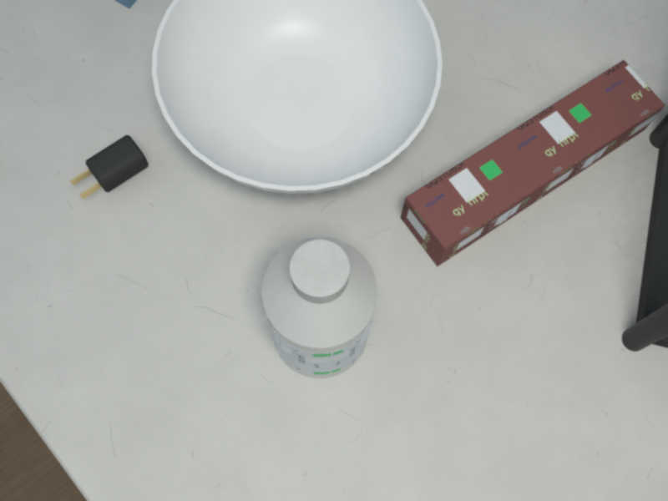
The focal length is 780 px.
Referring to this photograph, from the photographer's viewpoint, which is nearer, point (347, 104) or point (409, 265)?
point (409, 265)

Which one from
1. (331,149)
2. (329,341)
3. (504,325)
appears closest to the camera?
(329,341)

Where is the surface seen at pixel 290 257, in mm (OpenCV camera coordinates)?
(-24, 4, 418)

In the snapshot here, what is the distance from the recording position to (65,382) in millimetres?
503

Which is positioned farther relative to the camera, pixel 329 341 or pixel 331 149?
pixel 331 149

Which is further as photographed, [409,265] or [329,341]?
[409,265]

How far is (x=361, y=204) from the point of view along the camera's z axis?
547 mm

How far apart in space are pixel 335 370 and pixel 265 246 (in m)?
0.10

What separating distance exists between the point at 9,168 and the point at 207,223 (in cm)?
14.8

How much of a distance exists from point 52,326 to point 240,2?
0.26 meters

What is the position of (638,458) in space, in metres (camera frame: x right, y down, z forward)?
(0.192, 0.132, 0.493)

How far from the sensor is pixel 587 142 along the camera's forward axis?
523 millimetres

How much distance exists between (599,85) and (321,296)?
0.28m

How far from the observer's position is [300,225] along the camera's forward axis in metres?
0.54

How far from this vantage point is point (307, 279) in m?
0.39

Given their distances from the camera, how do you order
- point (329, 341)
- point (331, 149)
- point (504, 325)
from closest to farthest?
point (329, 341) < point (504, 325) < point (331, 149)

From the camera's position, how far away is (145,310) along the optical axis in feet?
1.70

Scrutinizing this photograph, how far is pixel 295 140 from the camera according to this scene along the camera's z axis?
0.56 metres

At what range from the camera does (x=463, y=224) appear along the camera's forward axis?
0.50m

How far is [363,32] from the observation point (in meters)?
0.57

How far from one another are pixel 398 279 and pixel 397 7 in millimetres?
192

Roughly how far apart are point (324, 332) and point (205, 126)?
202 mm

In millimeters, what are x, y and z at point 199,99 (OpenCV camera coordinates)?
(-94, -106, 549)
